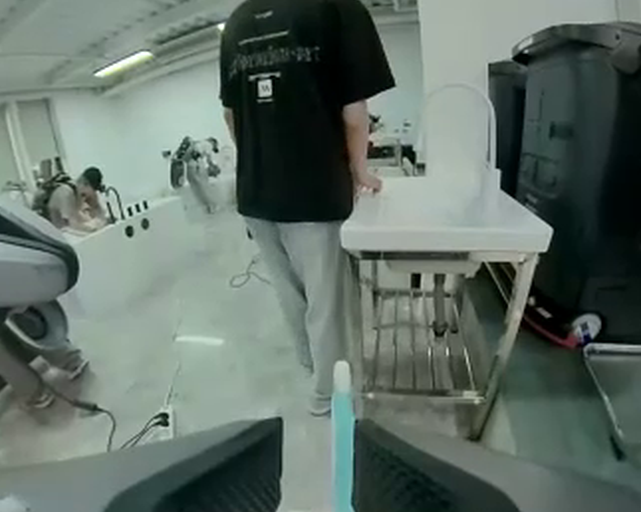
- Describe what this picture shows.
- A gripper holds a thin teal stick with a pale tip in a bright room, where a person stands with their back to the camera beside a white sink, with large bins to the right and another person farther back on the left.
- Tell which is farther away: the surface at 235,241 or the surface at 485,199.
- It would be the surface at 235,241.
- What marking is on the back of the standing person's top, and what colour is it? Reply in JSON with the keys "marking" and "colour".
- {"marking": "printed lettering with a small square below it", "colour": "white"}
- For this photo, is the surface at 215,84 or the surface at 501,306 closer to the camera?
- The surface at 501,306.
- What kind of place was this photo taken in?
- An indoor workshop or lab
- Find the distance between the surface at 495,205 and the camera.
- The depth is 78.1 centimeters.
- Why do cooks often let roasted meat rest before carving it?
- Resting helps the meat hold on to more of its juices when it is cut.
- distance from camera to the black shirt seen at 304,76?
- Its depth is about 68.2 centimeters.
